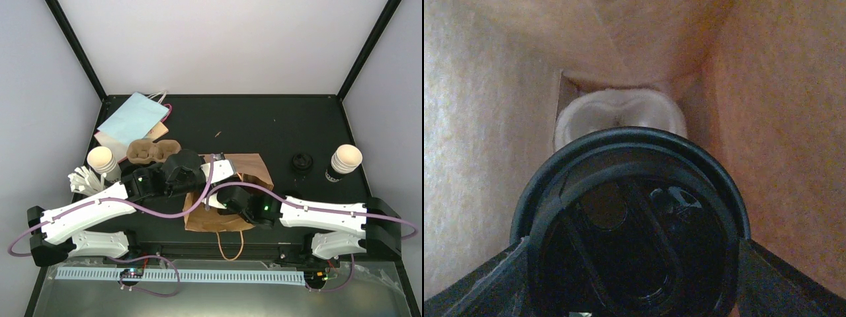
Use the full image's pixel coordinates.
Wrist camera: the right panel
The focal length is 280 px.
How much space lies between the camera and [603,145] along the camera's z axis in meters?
0.100

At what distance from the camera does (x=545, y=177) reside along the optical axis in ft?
0.324

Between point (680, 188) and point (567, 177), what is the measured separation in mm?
38

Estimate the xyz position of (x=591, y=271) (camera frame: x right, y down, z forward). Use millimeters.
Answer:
(-15, 38, 93)

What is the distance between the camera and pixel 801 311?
2.49 inches

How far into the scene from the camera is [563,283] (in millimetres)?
93

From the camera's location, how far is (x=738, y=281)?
0.324 feet

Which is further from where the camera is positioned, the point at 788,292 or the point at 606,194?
the point at 606,194

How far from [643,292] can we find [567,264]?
0.094ft

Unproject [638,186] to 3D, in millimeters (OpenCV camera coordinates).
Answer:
(1, 9, 91)

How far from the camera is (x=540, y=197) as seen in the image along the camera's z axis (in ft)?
0.326

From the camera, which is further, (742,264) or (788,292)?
(742,264)

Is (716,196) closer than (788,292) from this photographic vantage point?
No

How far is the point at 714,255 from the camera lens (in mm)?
95

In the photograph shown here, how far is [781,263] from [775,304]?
0.035ft

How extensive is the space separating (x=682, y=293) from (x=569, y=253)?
4.1cm

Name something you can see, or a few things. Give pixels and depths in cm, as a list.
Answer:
- lidded coffee cup (629, 249): 9.6 cm

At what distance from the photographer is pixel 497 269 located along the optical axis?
7.4 cm
